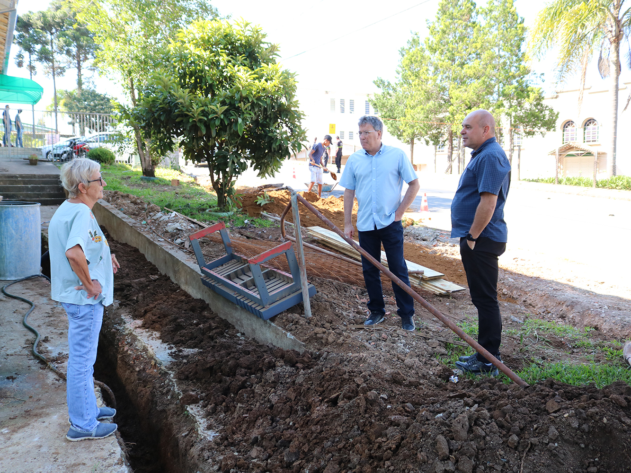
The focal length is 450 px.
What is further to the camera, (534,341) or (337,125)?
(337,125)

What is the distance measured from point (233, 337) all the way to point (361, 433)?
236 cm

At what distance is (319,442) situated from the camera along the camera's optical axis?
277 centimetres

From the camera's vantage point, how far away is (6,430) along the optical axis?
121 inches

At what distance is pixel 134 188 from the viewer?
1220cm

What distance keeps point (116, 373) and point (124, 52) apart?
12589 mm

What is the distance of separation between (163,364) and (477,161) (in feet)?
10.8

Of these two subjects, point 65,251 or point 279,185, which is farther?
point 279,185

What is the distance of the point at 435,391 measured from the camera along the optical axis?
2949 millimetres

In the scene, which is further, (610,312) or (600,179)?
(600,179)

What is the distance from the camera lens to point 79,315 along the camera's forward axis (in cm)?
291

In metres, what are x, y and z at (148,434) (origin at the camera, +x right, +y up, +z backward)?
(-1.40, -1.67, -3.80)

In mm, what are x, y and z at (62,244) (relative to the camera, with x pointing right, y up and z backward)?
(-1566, -48, -2799)

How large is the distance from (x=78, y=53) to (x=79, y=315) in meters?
55.3

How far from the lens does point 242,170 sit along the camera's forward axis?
8.42m

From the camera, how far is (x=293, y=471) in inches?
105

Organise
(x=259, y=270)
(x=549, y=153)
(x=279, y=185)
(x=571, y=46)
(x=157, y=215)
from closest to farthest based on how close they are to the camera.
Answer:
1. (x=259, y=270)
2. (x=157, y=215)
3. (x=279, y=185)
4. (x=571, y=46)
5. (x=549, y=153)

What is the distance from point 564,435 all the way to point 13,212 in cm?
695

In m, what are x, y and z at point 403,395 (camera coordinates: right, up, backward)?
(0.57, -1.02, -2.91)

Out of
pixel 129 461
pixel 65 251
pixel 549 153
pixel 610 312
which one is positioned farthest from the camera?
pixel 549 153

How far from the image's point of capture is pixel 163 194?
457 inches

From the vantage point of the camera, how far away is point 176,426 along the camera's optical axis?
347 cm

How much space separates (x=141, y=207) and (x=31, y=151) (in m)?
13.3
